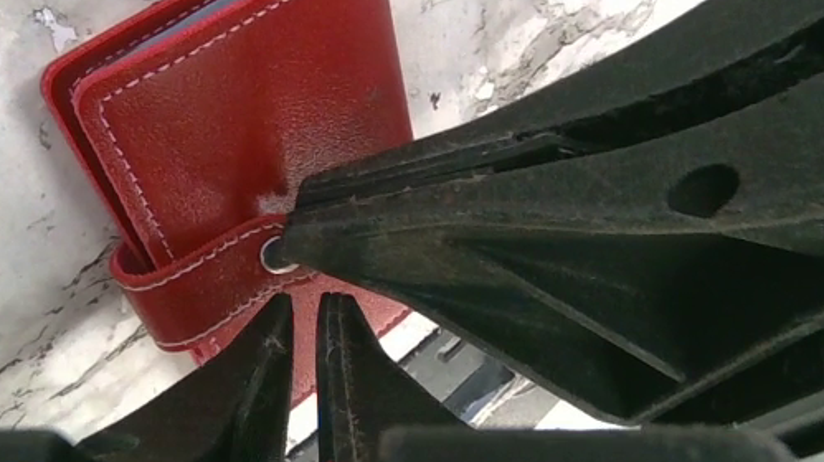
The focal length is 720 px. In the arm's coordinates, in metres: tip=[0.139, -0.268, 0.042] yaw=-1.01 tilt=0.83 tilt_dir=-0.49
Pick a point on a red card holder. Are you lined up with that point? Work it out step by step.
Red card holder: at (235, 93)
Where the gripper would land if it went straight down: (213, 247)
Error right in the picture ≈ -0.004 m
Error up in the picture ≈ 0.044 m
Picture right, in the arm's axes = (cos(yaw), sin(yaw)) = (cos(-1.01), sin(-1.01)) = (0.532, -0.847)
Picture up, in the arm's axes = (-sin(yaw), cos(yaw)) = (0.847, 0.532)
Move = error right × picture right + error up × picture up = -0.004 × (0.532, -0.847) + 0.044 × (0.847, 0.532) = (0.035, 0.027) m
New position = tip + move = (0.139, -0.268) + (0.035, 0.027) = (0.174, -0.241) m
Distance to move = √(0.035² + 0.027²) = 0.044 m
Lined up (within 0.02 m)? 0.044 ≥ 0.02, so no
